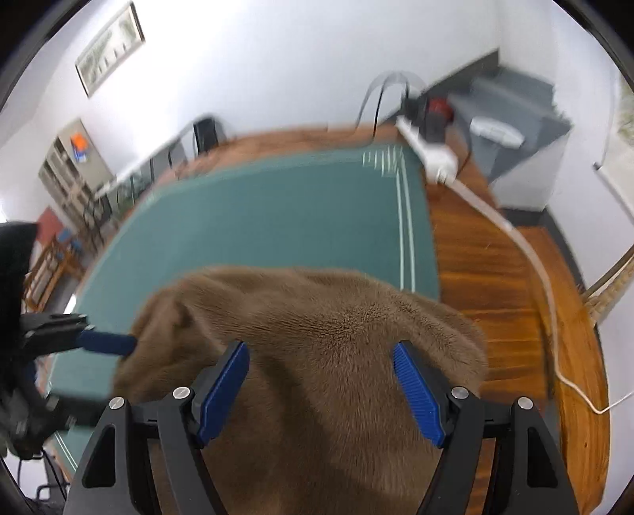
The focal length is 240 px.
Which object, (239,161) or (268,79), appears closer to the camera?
(239,161)

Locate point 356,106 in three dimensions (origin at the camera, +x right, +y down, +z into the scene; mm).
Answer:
(314, -1428, 1666)

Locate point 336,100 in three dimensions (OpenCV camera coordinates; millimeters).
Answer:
(144, -1464, 1644)

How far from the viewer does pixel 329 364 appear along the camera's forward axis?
13.2 cm

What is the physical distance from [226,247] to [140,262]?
22.0 cm

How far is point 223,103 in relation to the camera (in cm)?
166.9

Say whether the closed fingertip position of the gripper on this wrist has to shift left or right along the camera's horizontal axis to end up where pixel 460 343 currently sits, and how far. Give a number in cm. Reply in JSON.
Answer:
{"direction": "right", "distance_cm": 9.0}

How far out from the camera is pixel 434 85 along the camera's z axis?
1.362 m

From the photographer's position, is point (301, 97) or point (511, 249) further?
point (301, 97)

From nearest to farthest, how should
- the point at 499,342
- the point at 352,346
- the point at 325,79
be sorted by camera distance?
the point at 352,346 < the point at 499,342 < the point at 325,79

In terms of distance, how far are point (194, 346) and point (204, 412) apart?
0.341ft

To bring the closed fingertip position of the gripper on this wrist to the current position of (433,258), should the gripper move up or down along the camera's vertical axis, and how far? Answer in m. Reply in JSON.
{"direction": "up", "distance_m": 0.059}

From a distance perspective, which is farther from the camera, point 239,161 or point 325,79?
point 325,79

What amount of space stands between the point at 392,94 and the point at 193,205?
191.2 cm

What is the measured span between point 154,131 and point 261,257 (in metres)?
2.764

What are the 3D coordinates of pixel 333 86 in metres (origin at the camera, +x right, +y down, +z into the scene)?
(0.115, -1.545, 1.539)

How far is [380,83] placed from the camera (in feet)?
4.781

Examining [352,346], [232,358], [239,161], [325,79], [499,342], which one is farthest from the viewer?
[325,79]

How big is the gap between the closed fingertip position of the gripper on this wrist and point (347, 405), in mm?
37

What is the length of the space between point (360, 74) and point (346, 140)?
155.1cm

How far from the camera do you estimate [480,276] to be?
0.237 metres

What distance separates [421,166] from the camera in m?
0.394

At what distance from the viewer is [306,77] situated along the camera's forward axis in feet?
4.851

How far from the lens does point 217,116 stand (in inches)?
69.90

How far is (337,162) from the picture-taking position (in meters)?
0.462

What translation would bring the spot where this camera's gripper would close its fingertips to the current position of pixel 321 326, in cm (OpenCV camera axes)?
(0.1, -0.8, 1.2)

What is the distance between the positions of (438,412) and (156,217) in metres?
0.653
